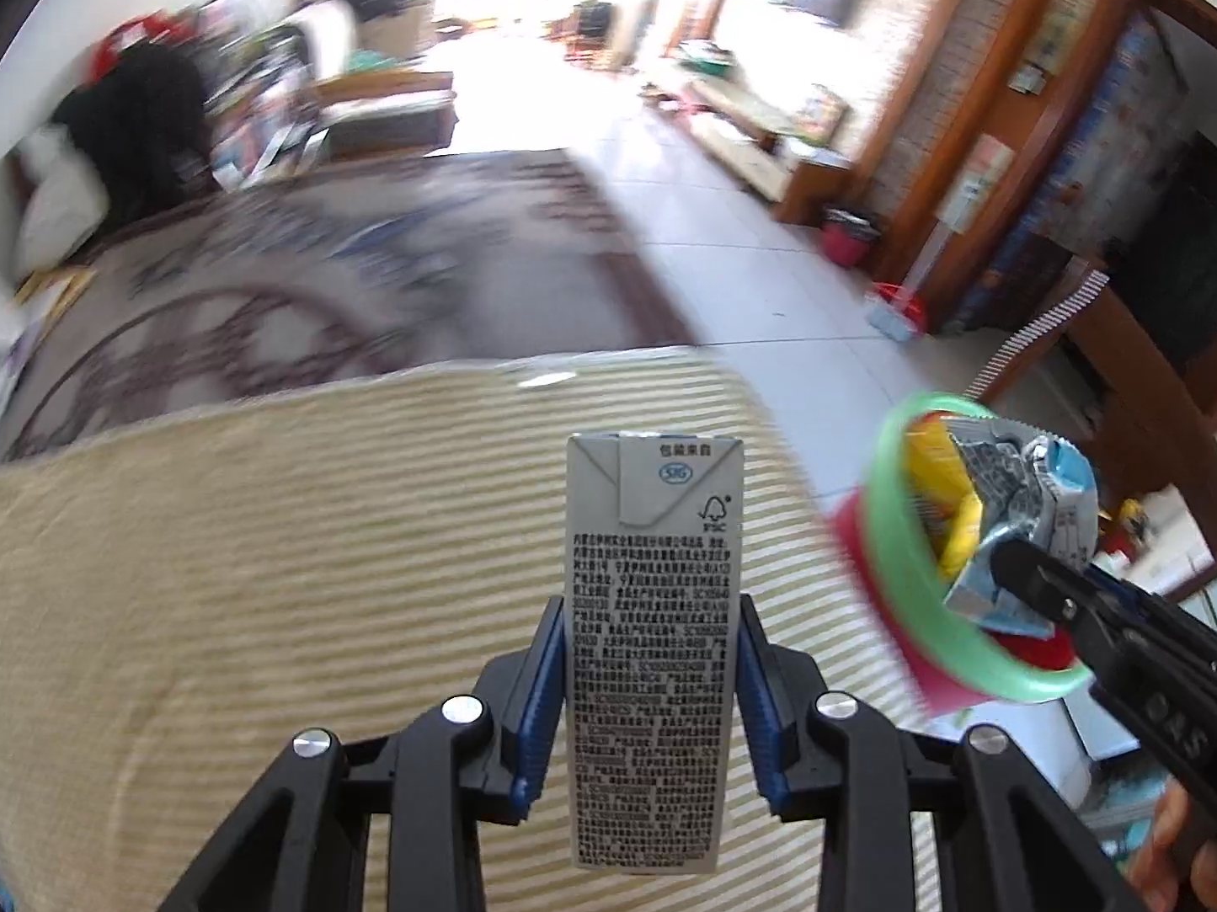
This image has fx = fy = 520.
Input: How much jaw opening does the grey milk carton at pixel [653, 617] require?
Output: roughly 1.3 in
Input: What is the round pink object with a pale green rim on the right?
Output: It looks like a bin with some rubbish in it.
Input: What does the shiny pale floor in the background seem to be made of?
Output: It seems to be made of smooth tiles.
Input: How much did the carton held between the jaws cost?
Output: Can't tell from the photo.
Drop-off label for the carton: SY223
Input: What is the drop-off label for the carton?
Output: SY223
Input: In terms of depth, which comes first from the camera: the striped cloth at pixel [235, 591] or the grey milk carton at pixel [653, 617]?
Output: the grey milk carton
